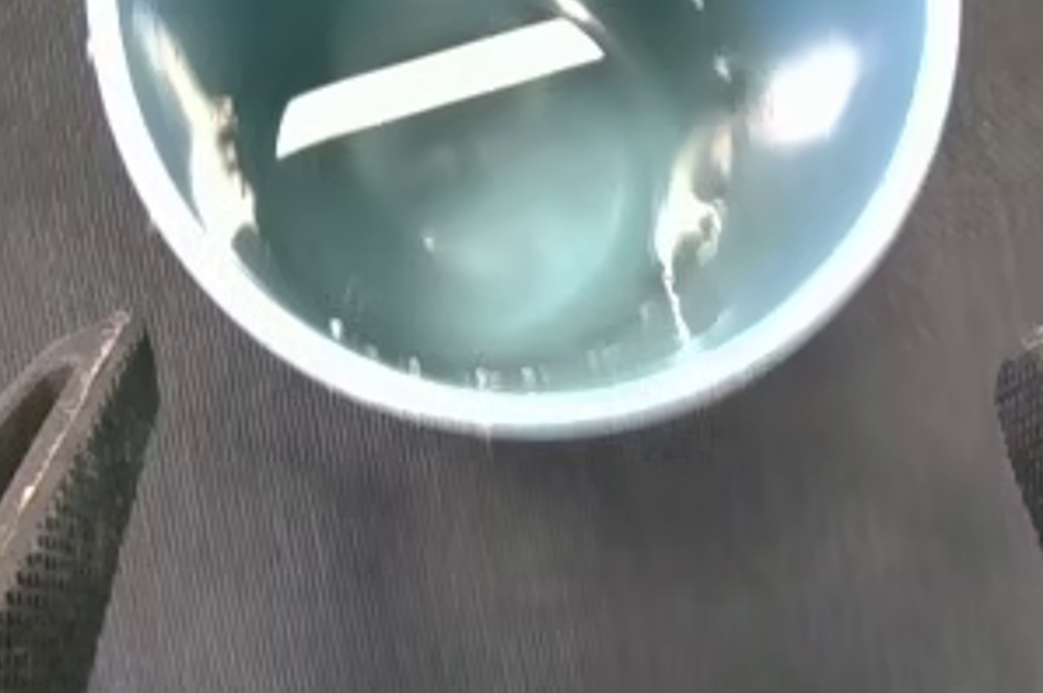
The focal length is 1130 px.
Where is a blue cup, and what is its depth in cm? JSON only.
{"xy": [530, 33], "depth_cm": 18.4}
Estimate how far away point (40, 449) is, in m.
0.097
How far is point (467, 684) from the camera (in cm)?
19.1
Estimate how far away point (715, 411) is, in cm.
19.2
